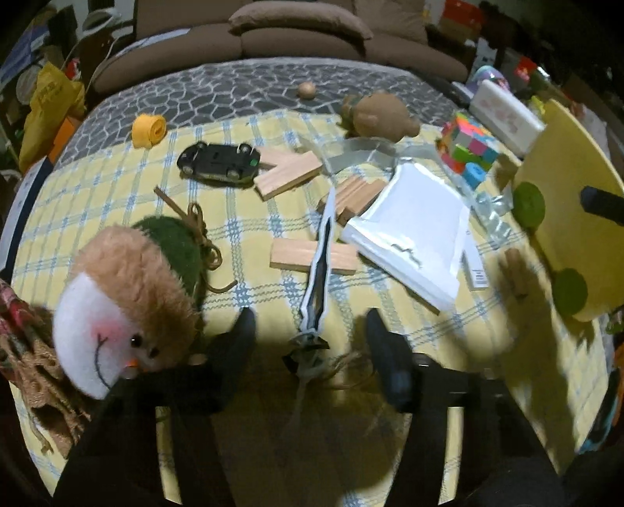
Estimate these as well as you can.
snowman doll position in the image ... (x=117, y=296)
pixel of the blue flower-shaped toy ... Not visible
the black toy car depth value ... 0.161 m
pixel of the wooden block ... (x=293, y=253)
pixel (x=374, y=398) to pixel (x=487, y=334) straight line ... 0.104 m
